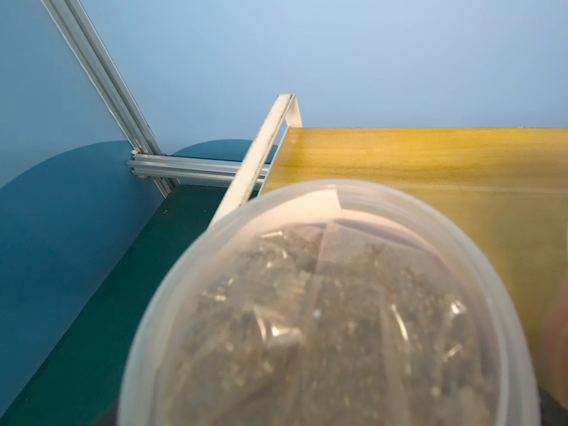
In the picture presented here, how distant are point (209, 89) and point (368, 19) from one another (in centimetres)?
29.5

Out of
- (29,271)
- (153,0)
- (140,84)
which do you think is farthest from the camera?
(140,84)

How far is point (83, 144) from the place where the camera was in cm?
58.4

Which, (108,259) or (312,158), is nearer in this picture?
(312,158)

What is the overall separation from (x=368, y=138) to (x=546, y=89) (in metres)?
0.338

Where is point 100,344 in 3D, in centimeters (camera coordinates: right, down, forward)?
(-27.9, 18.9, 54.5)

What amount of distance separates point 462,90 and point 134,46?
0.526 meters

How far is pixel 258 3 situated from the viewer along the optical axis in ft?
1.396

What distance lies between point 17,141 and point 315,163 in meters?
0.498

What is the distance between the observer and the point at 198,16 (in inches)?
18.61

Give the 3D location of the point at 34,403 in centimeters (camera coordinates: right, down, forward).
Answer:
(-34.4, 24.8, 50.9)

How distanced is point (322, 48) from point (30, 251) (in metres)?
0.519

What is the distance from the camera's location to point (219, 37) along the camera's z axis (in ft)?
1.582

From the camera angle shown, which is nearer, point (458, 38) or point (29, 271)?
point (458, 38)

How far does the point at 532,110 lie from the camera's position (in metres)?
0.378

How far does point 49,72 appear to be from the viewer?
522 mm

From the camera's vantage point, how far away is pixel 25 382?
53.3 centimetres

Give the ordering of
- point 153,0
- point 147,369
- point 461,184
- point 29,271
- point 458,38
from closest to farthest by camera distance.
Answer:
1. point 147,369
2. point 461,184
3. point 458,38
4. point 153,0
5. point 29,271

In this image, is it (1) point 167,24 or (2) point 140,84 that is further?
(2) point 140,84

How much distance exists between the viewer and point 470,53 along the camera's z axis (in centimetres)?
36.2

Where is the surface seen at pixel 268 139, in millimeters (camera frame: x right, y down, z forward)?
(-8, -41, 185)

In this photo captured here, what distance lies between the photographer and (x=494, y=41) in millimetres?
343

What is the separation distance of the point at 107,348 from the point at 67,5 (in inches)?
19.40
